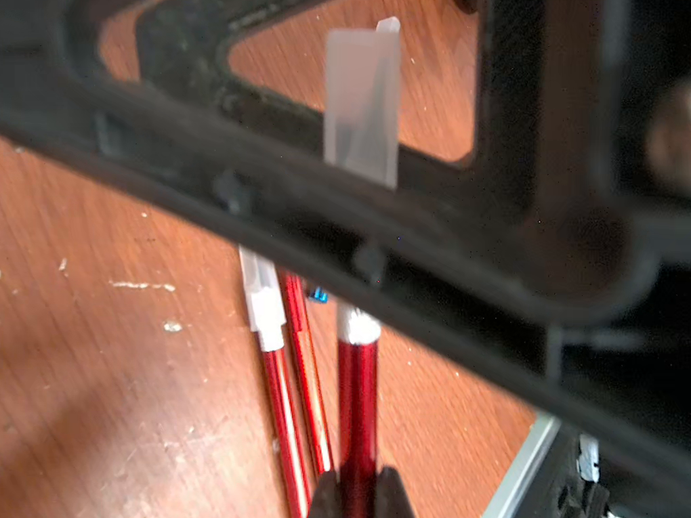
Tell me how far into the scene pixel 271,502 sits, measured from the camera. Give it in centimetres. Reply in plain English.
Pixel 271,502 has a depth from the camera of 16.9 cm.

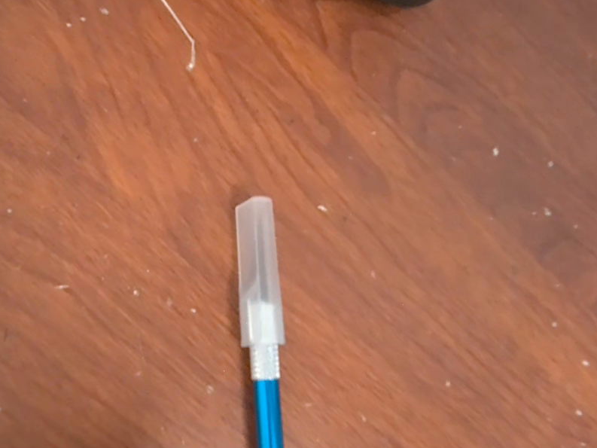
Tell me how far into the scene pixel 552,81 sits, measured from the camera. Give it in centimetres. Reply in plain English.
Pixel 552,81 has a depth from the camera of 23.8 cm.

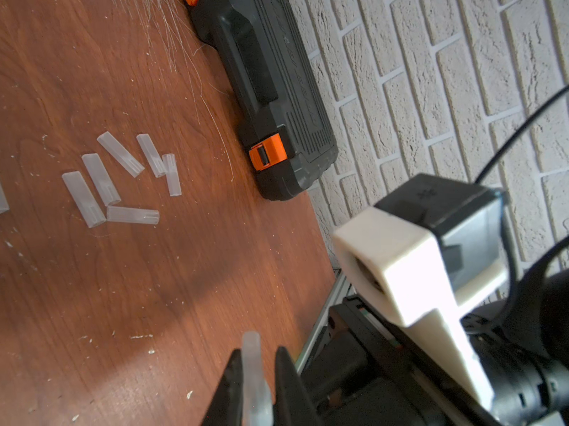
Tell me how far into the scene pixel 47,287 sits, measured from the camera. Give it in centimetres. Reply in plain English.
Pixel 47,287 has a depth from the camera of 14.3 cm.

